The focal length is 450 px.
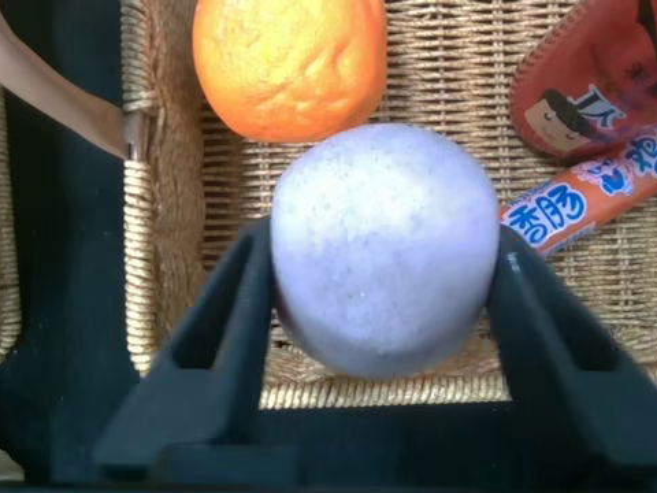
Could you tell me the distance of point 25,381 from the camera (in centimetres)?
21.9

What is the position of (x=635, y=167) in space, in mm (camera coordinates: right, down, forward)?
(132, -34, 185)

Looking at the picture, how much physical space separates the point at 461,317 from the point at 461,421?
0.414ft

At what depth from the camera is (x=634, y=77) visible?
134 millimetres

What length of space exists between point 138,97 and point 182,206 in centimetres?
4.7

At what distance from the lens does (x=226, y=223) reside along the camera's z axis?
0.711 feet

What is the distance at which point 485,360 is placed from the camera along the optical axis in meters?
0.18

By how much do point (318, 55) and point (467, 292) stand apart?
0.09m

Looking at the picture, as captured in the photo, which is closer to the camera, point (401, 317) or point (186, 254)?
point (401, 317)

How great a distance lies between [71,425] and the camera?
0.717 feet

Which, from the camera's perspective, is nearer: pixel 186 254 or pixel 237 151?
pixel 186 254

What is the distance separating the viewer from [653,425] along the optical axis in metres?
0.07

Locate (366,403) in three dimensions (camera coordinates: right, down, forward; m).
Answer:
(0.013, 0.054, 0.152)

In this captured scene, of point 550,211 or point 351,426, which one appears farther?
point 351,426

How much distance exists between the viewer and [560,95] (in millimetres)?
168

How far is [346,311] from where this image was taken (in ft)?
0.36

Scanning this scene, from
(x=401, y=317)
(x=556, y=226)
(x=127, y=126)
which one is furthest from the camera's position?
(x=556, y=226)

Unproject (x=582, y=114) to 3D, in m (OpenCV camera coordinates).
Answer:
(0.096, -0.050, 0.164)

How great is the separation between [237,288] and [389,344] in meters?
0.04

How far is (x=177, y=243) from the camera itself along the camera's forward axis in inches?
7.00

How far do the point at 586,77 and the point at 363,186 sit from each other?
0.10 m

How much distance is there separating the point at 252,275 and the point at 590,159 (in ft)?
0.55

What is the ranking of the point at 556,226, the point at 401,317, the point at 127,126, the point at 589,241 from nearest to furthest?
1. the point at 401,317
2. the point at 127,126
3. the point at 556,226
4. the point at 589,241
